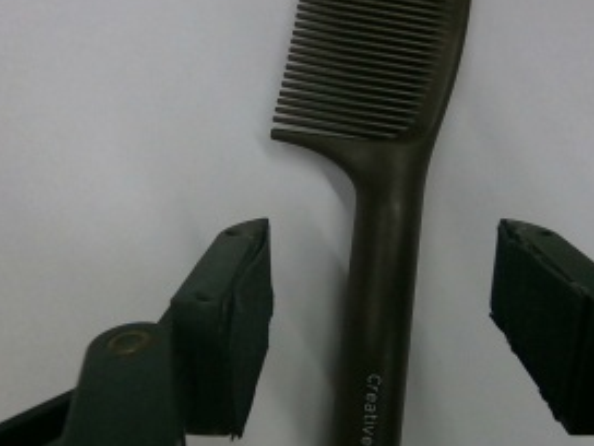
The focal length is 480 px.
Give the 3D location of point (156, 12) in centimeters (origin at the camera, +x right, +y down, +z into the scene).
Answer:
(-3.9, -6.0, 13.9)

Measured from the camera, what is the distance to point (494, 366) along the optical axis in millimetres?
139

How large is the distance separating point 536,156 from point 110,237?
129mm

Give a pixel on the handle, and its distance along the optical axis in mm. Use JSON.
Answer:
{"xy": [378, 326], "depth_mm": 123}

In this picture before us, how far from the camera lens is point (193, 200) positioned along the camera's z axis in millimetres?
136

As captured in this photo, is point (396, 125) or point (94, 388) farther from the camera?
point (396, 125)

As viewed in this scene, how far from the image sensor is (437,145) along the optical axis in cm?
14.2

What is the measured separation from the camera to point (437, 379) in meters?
0.137

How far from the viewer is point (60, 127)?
13.5 centimetres

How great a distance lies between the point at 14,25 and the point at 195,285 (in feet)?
0.350

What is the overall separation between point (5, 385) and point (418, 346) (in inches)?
4.39

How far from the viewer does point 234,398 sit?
7.3 centimetres

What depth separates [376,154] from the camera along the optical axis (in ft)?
0.422

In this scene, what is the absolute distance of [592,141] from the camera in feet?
0.478

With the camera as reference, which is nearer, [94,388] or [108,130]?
[94,388]

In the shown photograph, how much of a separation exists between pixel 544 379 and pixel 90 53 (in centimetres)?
13.7

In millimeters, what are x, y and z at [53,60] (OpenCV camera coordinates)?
(-66, -44, 136)
